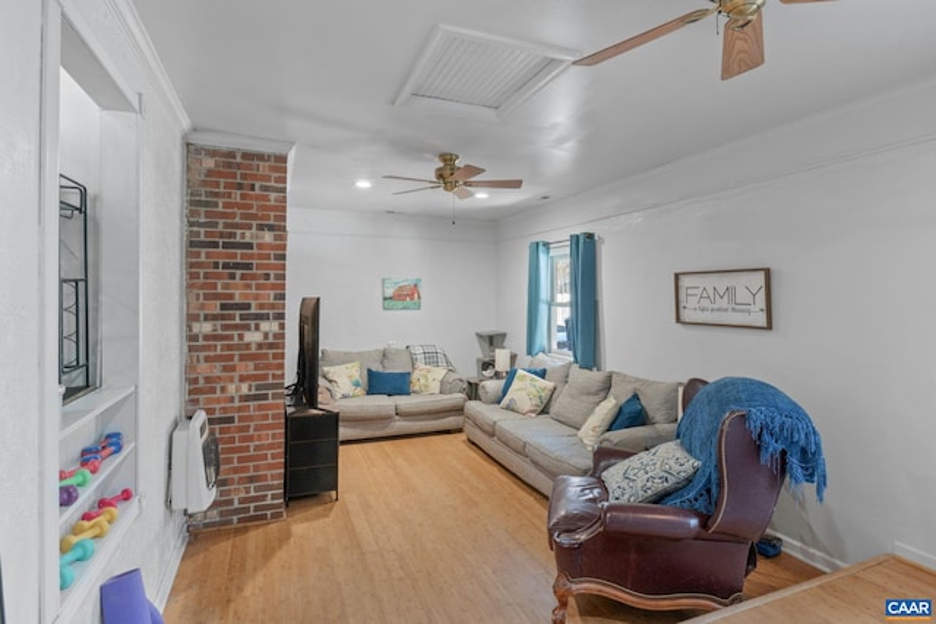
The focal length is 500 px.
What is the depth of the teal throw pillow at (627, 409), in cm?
356.3
